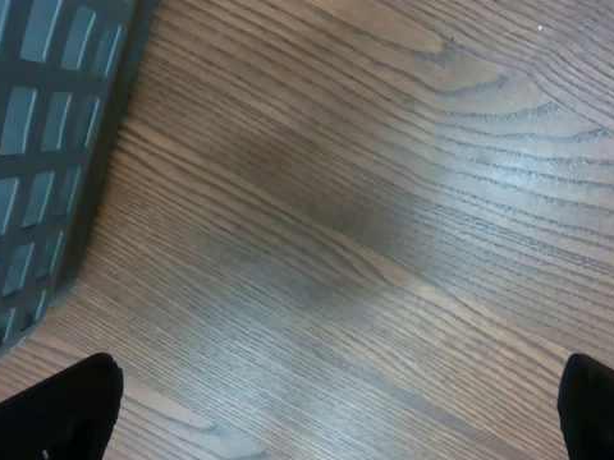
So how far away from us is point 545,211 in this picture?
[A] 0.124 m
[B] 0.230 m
B
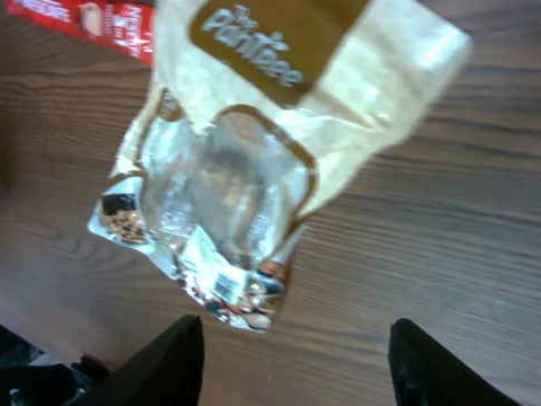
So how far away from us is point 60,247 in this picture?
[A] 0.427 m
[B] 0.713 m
A
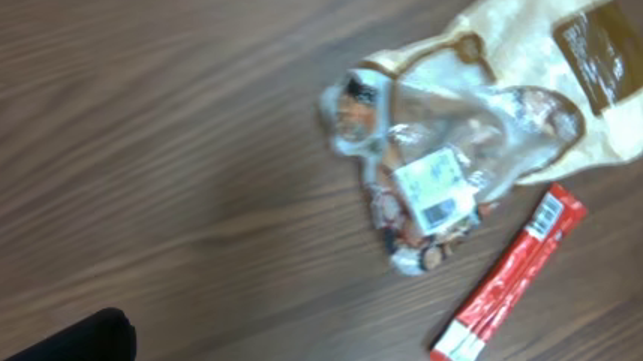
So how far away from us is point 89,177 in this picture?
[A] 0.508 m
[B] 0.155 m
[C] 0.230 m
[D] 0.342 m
D
